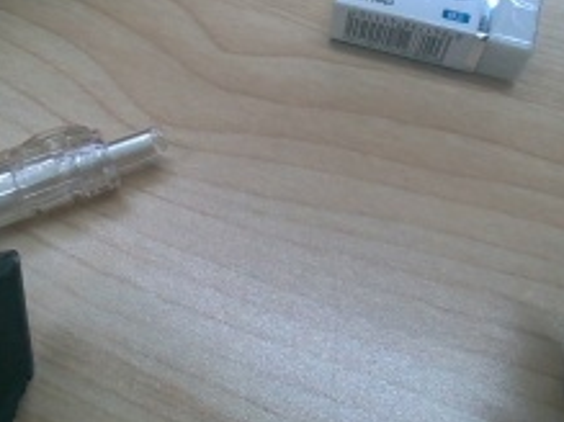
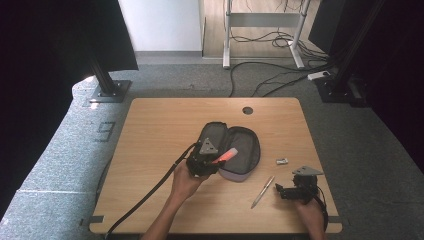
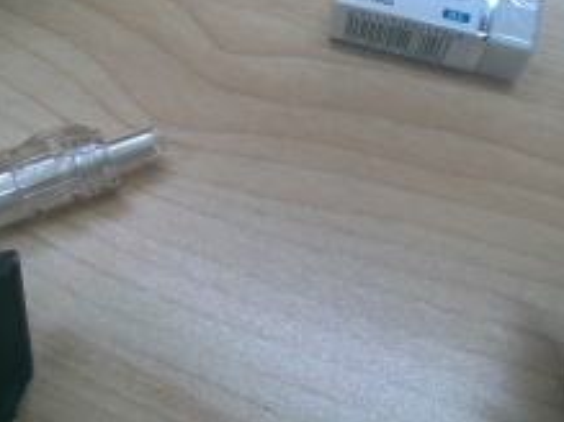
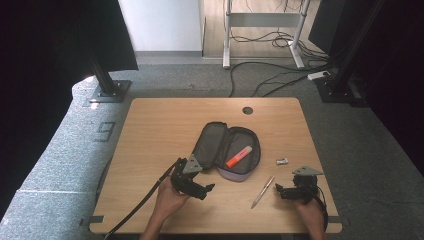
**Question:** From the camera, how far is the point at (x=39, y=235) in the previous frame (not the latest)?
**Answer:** 0.107 m

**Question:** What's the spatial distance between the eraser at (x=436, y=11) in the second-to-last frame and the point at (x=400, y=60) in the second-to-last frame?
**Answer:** 0.013 m

